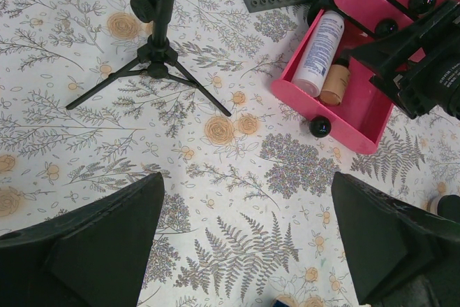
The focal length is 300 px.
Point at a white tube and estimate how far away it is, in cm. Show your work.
Pixel: (310, 72)
Opposite edges: (306, 47), (332, 58)
Size in pixels = √((332 − 306)² + (58 − 47)²) = 28 px
Actual size ≈ 3.9 cm
Distance = focal length × actual size ÷ size in pixels = 300 × 3.9 ÷ 28 = 41.8 cm
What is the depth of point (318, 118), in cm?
41.3
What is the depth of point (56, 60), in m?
0.347
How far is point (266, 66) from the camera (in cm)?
44.4
